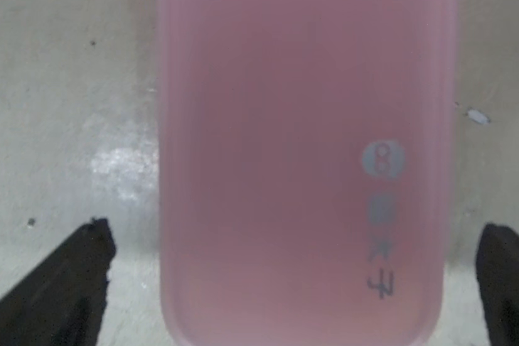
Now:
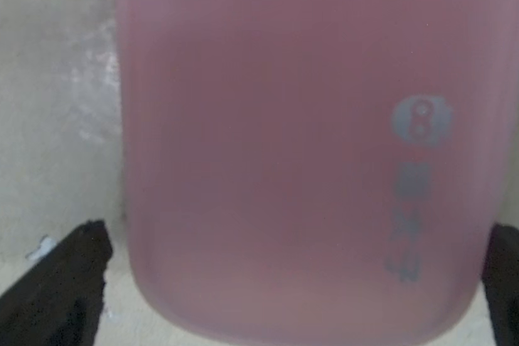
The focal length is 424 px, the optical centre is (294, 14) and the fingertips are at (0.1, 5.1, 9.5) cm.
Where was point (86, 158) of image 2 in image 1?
[122, 211]
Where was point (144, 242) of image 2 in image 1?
[173, 280]
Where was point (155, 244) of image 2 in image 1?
[178, 279]
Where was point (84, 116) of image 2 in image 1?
[122, 175]
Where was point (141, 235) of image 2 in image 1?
[170, 274]
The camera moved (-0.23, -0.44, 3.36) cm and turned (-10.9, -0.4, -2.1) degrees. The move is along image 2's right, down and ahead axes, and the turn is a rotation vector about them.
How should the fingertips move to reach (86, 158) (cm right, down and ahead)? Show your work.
Match in image 1: (122, 211)
Lens distortion: small
With the camera's turn undone = (122, 211) rotated by (10.9, 0.4, 2.1) degrees = (131, 114)
Disparity in x = 131 - 86 = 45 px
Pixels from centre = 131 - 294 = -163 px
Depth = (focal length * move right - pixels from centre * move ahead) / disparity = (424 * (-0.23) - (-163) * 3.36) / 45 = (-97.52 - (-547.68)) / 45 = 450.16 / 45 = 10.0 cm
Right of the camera ≈ -4.9 cm
Down from the camera ≈ 3.2 cm
From the fingertips = (right, down, depth) - fingertips = (-4.9, 3.2, 10.0) - (0.1, 5.1, 9.5) = (-5.0, -1.9, 0.5) cm
Between the fingers? maybe
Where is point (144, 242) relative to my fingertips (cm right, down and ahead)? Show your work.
Match in image 1: (173, 280)
Lens distortion: small
With the camera's turn undone = (173, 280) rotated by (10.9, 0.4, 2.1) degrees = (180, 174)
Disparity in y = 174 - 242 = -68 px
Pixels from centre = 174 - 14 = 160 px
Depth = (focal length * move down - pixels from centre * move ahead) / disparity = (424 * (-0.44) - 160 * 3.36) / (-68) = (-186.56 - 537.6) / (-68) = -724.16 / (-68) = 10.6 cm
Right of the camera ≈ -3.8 cm
Down from the camera ≈ 5.3 cm
From the fingertips = (right, down, depth) - fingertips = (-3.8, 5.3, 10.6) - (0.1, 5.1, 9.5) = (-3.9, 0.2, 1.1) cm
Between the fingers? maybe
